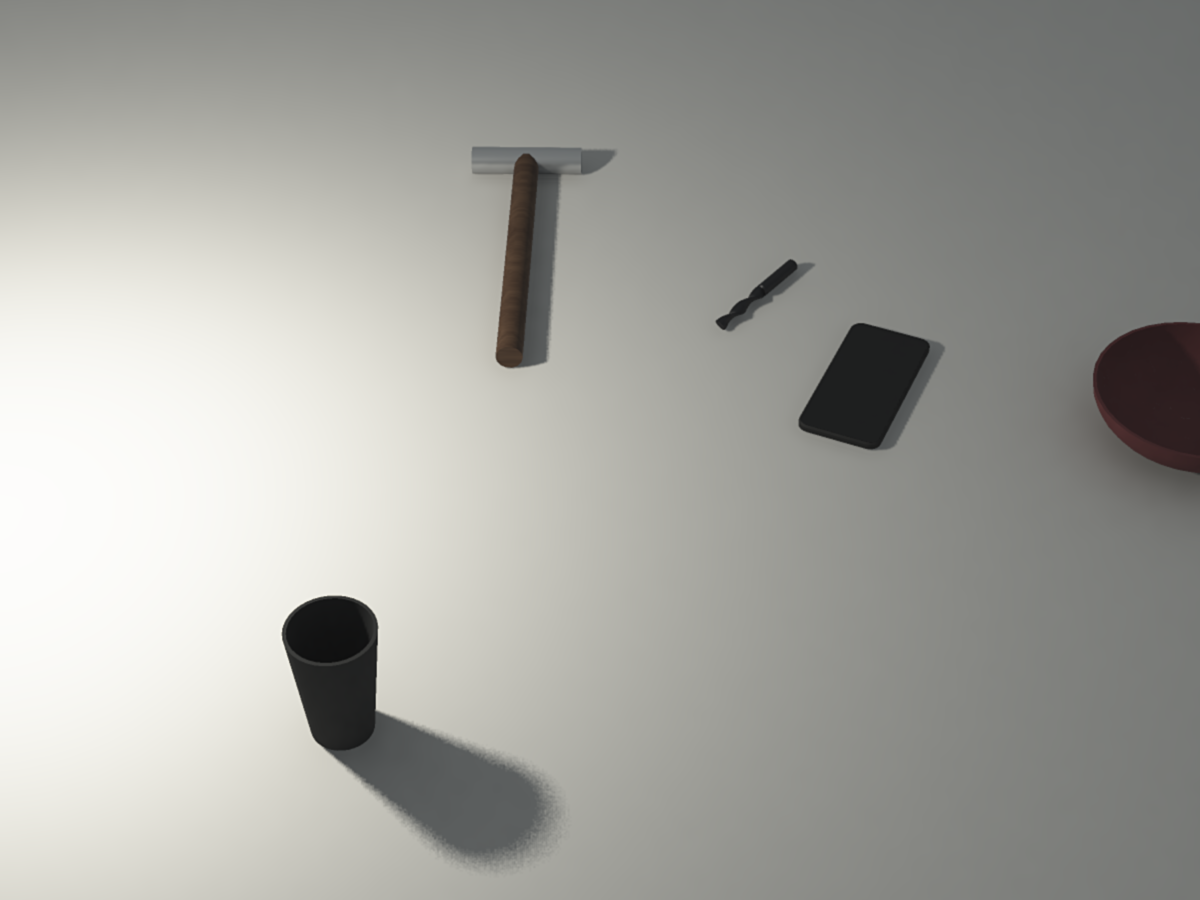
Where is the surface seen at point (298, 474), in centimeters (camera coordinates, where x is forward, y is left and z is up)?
(191.0, 26.1, -2.1)

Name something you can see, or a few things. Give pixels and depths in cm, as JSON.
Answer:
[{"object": "cup", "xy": [336, 685], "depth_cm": 162.1}]

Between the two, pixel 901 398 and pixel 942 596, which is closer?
pixel 942 596

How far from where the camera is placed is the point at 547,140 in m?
2.278

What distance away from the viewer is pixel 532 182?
2.186m

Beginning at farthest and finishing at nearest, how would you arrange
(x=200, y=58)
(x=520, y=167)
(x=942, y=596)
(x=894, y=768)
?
(x=200, y=58)
(x=520, y=167)
(x=942, y=596)
(x=894, y=768)

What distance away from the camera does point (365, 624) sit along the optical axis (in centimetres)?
165.4

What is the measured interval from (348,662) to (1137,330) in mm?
796

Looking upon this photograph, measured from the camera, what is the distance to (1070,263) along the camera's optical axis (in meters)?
2.118

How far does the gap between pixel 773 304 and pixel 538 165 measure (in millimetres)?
304

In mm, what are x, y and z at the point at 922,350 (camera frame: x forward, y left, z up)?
(2012, -293, 91)

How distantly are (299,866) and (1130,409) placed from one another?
84.0 cm

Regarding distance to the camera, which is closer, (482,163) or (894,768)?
(894,768)

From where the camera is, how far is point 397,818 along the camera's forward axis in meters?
1.635

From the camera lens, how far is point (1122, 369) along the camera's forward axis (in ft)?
6.446

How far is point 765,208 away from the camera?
2188 millimetres

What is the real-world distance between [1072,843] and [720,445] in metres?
0.495

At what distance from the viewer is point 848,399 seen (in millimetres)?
1963
